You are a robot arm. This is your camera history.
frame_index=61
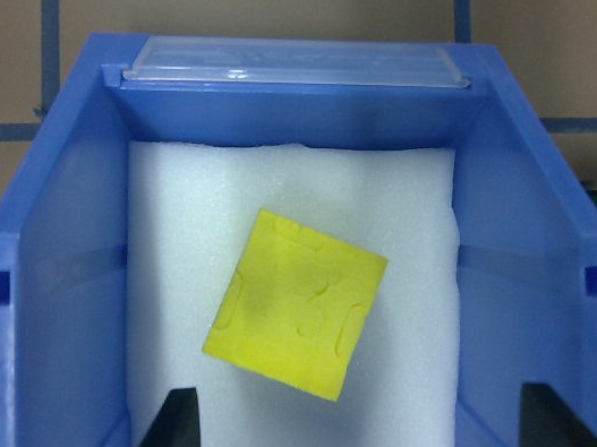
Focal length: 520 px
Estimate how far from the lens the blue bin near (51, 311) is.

Around 191 mm

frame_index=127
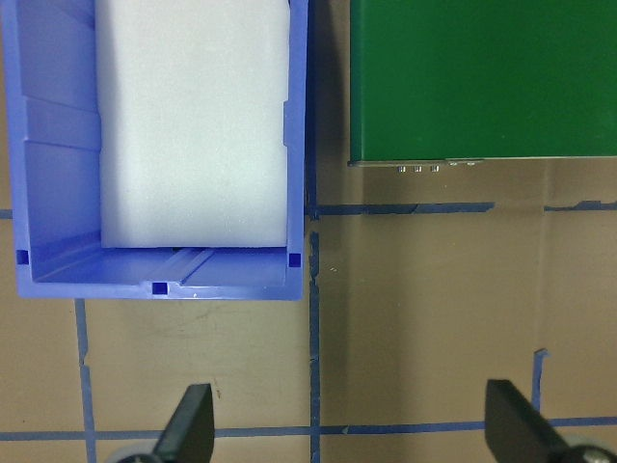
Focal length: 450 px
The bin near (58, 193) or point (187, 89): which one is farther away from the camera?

Point (187, 89)

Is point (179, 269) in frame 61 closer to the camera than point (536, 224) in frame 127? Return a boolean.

True

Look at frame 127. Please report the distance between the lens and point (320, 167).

Around 452 mm

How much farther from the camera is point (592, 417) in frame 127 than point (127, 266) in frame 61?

223 mm

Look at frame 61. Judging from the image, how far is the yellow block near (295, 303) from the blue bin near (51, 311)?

Around 90 mm

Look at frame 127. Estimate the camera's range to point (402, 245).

Around 465 mm

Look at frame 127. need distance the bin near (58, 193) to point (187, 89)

Around 142 mm

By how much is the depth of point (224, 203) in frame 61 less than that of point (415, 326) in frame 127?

202 mm

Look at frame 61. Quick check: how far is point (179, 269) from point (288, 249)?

Around 83 mm

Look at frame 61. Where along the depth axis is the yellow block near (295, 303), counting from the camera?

Around 215 mm

